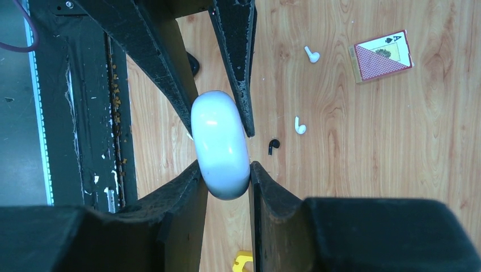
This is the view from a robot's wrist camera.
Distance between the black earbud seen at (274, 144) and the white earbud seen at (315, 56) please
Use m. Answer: Going straight from the black earbud seen at (274, 144) to the white earbud seen at (315, 56) covers 0.167 m.
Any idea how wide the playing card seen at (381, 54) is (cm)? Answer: The playing card seen at (381, 54) is roughly 6.4 cm across.
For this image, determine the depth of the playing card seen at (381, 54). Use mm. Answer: Relative to the camera, the playing card seen at (381, 54) sits at a depth of 409 mm.
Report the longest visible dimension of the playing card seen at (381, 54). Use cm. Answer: Taking its longest dimension, the playing card seen at (381, 54) measures about 9.6 cm.
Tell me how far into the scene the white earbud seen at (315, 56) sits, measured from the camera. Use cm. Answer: The white earbud seen at (315, 56) is at a depth of 41.7 cm.
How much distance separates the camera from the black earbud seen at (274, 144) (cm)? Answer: Along the camera's viewing axis, the black earbud seen at (274, 144) is 43.4 cm out.
